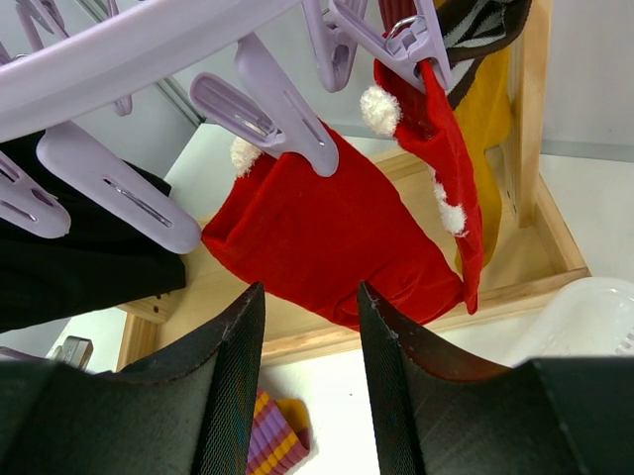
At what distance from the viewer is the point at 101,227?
47.2 centimetres

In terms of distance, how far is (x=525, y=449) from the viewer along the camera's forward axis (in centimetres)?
3.9

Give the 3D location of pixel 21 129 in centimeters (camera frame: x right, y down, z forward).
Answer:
(-7.9, -3.0, 10.3)

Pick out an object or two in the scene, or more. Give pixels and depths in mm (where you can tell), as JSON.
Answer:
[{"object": "peg", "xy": [416, 44], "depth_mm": 128}, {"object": "mustard sock", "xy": [490, 130]}]

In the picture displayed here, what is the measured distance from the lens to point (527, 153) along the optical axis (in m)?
0.337

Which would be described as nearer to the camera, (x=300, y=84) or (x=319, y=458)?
(x=319, y=458)

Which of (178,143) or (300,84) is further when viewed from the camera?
(178,143)

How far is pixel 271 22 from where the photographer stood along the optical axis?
0.535 meters

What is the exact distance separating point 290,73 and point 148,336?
0.456m

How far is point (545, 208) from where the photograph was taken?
0.389m

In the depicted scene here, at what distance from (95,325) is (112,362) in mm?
96

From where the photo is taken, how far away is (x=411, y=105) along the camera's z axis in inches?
5.83

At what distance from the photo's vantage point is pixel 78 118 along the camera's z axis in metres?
0.690

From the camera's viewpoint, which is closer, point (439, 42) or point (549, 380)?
point (549, 380)

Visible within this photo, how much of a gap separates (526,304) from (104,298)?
447 millimetres

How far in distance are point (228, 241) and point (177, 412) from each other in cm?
11.3

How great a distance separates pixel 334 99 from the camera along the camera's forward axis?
0.611 metres

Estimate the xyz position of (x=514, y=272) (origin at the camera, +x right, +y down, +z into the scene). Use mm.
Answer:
(215, 37, 416)
